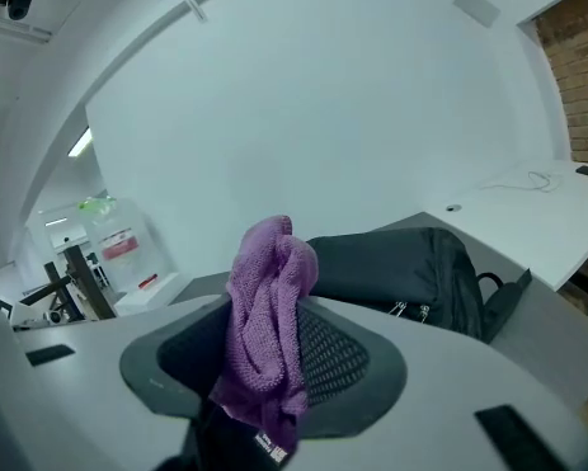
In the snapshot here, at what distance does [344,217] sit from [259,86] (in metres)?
0.665

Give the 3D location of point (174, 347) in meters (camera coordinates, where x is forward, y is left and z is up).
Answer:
(0.062, 0.044, -0.046)

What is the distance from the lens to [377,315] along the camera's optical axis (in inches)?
3.51

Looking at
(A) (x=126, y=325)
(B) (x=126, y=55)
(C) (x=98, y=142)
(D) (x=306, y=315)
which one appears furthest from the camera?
(C) (x=98, y=142)

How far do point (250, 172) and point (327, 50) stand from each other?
0.619 metres

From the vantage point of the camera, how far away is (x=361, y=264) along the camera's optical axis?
11.51 inches

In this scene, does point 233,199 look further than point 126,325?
Yes

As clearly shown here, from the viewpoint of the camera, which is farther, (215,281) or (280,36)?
(215,281)

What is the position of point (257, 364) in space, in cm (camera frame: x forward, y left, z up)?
(9.7, 1.8, -7.2)

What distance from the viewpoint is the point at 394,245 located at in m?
0.282

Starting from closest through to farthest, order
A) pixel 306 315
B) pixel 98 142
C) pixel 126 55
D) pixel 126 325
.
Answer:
pixel 126 325
pixel 306 315
pixel 126 55
pixel 98 142

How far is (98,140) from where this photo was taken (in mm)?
730

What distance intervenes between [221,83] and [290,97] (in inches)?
12.49

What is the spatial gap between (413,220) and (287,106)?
69.9cm

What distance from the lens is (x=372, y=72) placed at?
0.597 metres

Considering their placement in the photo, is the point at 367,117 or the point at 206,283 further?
the point at 206,283

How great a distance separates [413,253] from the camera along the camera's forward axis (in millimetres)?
253

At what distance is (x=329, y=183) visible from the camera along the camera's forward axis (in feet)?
2.547

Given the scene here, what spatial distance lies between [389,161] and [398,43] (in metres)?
0.527

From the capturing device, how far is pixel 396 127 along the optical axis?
675 mm

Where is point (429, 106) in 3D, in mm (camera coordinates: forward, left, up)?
(626, -598, 510)

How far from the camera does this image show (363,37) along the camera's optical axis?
0.535 metres

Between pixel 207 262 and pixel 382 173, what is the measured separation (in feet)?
3.079
